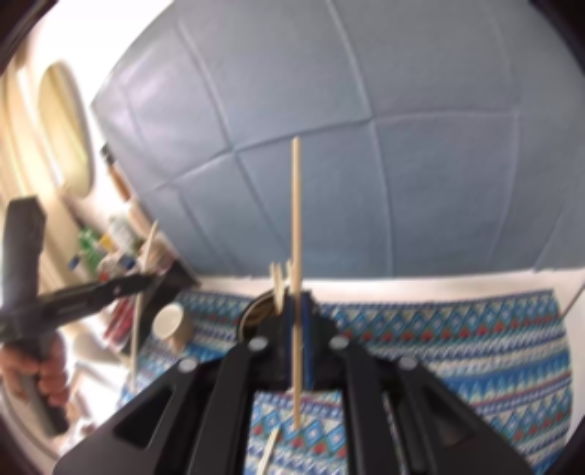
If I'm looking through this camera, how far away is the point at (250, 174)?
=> From where the picture was taken, the point at (250, 174) is about 342 mm away.
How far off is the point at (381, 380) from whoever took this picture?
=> In this image, the depth of the point at (381, 380) is roughly 58 mm.
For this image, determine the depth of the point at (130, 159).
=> Along the camera's viewing axis, the point at (130, 159) is 401 mm out.
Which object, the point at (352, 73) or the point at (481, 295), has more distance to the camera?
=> Of the point at (352, 73) and the point at (481, 295), the one sitting further away is the point at (481, 295).
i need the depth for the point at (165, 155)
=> The point at (165, 155) lies at roughly 365 mm from the camera.
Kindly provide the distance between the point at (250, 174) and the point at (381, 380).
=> The 3D distance between the point at (250, 174) and the point at (381, 380) comes to 336 mm.
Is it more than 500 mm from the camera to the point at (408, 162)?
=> no
